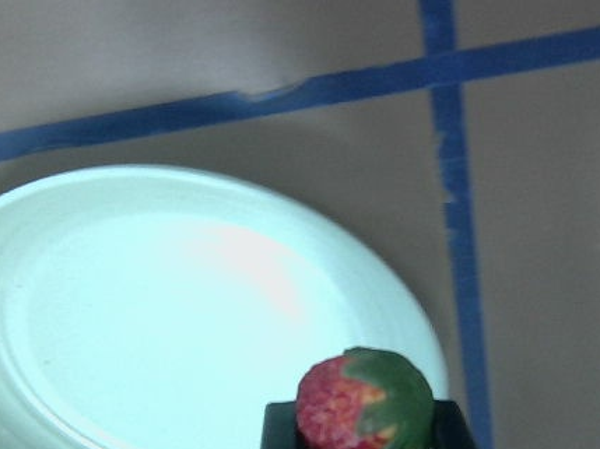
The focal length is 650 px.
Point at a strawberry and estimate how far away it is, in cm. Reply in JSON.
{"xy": [365, 402], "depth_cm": 12.9}
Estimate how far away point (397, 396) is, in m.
0.131
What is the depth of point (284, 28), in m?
0.189
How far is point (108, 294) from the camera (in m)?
0.244
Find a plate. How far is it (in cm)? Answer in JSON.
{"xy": [116, 315], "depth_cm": 25.1}
